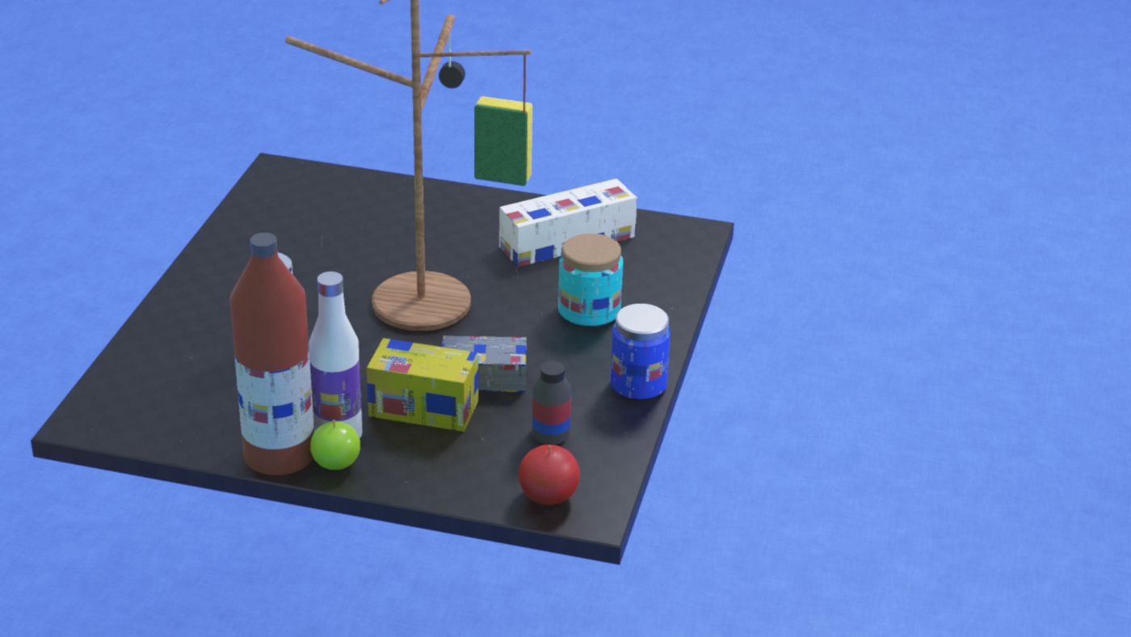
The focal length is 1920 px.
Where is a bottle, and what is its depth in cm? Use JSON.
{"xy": [334, 359], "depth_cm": 232.3}
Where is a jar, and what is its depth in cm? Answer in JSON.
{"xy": [590, 280], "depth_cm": 258.4}
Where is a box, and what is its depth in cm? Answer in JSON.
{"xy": [422, 384], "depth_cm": 240.3}
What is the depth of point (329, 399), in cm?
235.7
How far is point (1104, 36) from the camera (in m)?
5.320
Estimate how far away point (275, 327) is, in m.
2.230
